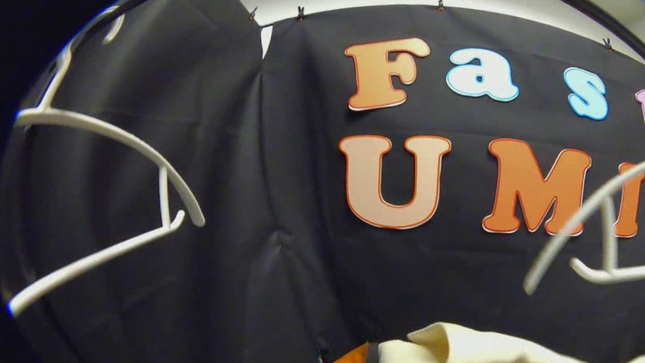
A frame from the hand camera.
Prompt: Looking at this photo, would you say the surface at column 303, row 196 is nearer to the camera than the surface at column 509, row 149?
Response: No

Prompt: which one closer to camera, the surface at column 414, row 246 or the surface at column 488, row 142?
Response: Looks like the surface at column 488, row 142.

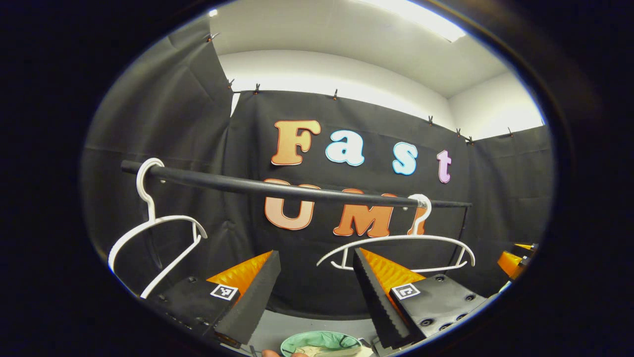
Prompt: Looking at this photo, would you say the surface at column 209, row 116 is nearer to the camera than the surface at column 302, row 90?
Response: Yes

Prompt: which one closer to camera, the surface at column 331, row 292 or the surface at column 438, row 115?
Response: Looks like the surface at column 331, row 292.

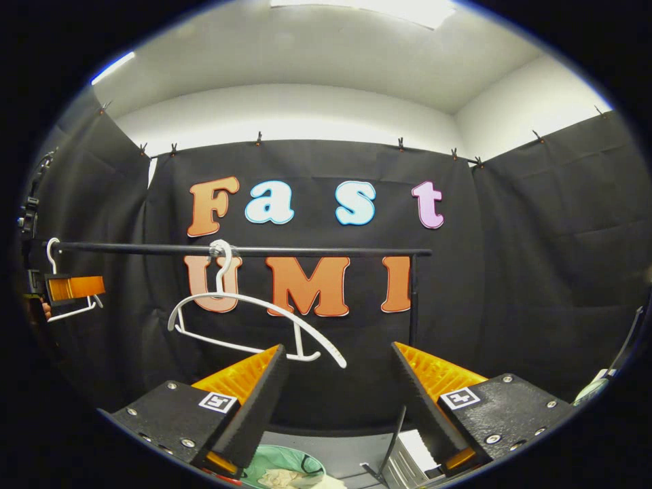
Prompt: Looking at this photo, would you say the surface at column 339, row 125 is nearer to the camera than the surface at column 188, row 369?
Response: No

